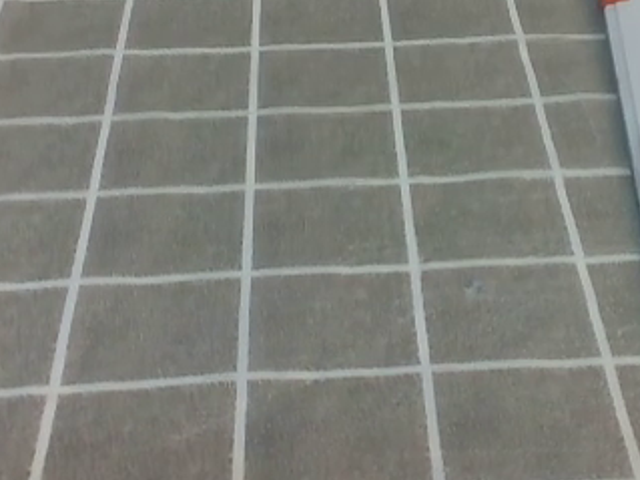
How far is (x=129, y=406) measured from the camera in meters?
0.33

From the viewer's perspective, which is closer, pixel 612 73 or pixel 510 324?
pixel 510 324

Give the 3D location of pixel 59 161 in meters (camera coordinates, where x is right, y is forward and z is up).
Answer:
(-0.087, 0.408, 0.026)

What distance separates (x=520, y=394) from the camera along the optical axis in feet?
1.05

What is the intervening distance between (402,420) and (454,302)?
0.04 meters

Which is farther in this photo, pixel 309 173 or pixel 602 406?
pixel 309 173

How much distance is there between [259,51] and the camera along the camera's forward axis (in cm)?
45.1

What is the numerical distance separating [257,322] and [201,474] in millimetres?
53

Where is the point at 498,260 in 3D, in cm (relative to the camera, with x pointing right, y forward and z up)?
(5.4, 35.9, -0.6)

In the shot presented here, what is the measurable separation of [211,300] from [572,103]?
0.488 feet

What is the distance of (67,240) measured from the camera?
0.38 meters

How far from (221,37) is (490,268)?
0.528ft

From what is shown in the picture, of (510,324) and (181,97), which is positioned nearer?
(510,324)

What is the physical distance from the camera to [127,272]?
0.37 m

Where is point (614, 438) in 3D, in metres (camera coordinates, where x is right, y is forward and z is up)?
(0.076, 0.308, -0.051)

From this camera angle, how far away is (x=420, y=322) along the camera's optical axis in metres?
0.34

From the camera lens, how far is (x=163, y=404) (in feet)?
1.07

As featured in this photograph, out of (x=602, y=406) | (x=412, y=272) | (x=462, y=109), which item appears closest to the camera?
(x=602, y=406)

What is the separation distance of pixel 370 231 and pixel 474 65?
0.321ft

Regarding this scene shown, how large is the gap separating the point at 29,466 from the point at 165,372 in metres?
0.04

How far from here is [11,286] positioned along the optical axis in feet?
1.20

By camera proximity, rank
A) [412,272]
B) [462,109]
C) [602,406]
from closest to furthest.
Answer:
[602,406] → [412,272] → [462,109]

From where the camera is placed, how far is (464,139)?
1.322 feet
